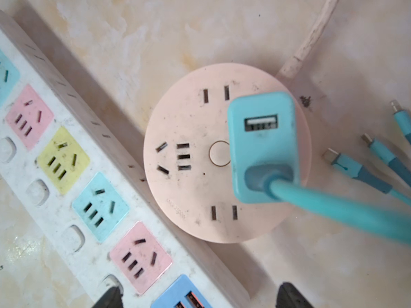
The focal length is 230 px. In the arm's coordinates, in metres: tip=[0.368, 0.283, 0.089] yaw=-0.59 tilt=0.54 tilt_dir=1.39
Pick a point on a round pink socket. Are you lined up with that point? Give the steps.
Round pink socket: pixel (193, 182)
Where the gripper would land: (220, 241)
Gap right in the image ≈ -0.013 m
Gap up in the image ≈ 0.042 m
Image right, in the arm's axes = (cos(yaw), sin(yaw)) = (cos(-0.59), sin(-0.59)) = (0.831, -0.556)
Image up, in the arm's axes = (-sin(yaw), cos(yaw)) = (0.556, 0.831)
Move = gap right × image right + gap up × image up = -0.013 × (0.831, -0.556) + 0.042 × (0.556, 0.831) = (0.013, 0.042) m
Goal = tip + move = (0.368, 0.283) + (0.013, 0.042) = (0.381, 0.325) m
Length of the move = √(0.013² + 0.042²) = 0.044 m
Lined up (within 0.02 m)? 0.044 ≥ 0.02, so no
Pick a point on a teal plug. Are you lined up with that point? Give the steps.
Teal plug: pixel (263, 147)
Where the gripper would land: (220, 241)
Gap right in the image ≈ 0.027 m
Gap up in the image ≈ 0.057 m
Image right, in the arm's axes = (cos(yaw), sin(yaw)) = (cos(-0.59), sin(-0.59)) = (0.831, -0.556)
Image up, in the arm's axes = (-sin(yaw), cos(yaw)) = (0.556, 0.831)
Move = gap right × image right + gap up × image up = 0.027 × (0.831, -0.556) + 0.057 × (0.556, 0.831) = (0.054, 0.032) m
Goal = tip + move = (0.368, 0.283) + (0.054, 0.032) = (0.422, 0.315) m
Length of the move = √(0.054² + 0.032²) = 0.063 m
Lined up (within 0.02 m)? 0.063 ≥ 0.02, so no
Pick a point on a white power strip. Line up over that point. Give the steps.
White power strip: pixel (56, 168)
Where the gripper would land: (220, 241)
Gap right in the image ≈ -0.113 m
Gap up in the image ≈ 0.050 m
Image right, in the arm's axes = (cos(yaw), sin(yaw)) = (cos(-0.59), sin(-0.59)) = (0.831, -0.556)
Image up, in the arm's axes = (-sin(yaw), cos(yaw)) = (0.556, 0.831)
Move = gap right × image right + gap up × image up = -0.113 × (0.831, -0.556) + 0.050 × (0.556, 0.831) = (-0.066, 0.104) m
Goal = tip + move = (0.368, 0.283) + (-0.066, 0.104) = (0.302, 0.387) m
Length of the move = √((-0.066)² + 0.104²) = 0.123 m
Lined up before moving (within 0.02 m)? 0.123 ≥ 0.02, so no
